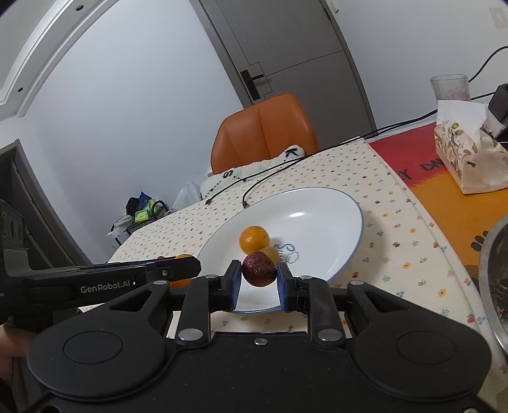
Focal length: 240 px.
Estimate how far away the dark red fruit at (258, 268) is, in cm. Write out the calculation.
Physical span ≈ 1.9 cm
Edges: (245, 279), (271, 260)
Apparent span = √((271 − 245)² + (279 − 260)²) = 32 px
Depth = focal length × physical span ÷ apparent span = 240 × 1.9 ÷ 32 = 14.2 cm
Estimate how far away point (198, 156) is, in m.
1.82
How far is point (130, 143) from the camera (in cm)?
178.0
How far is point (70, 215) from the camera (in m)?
2.18
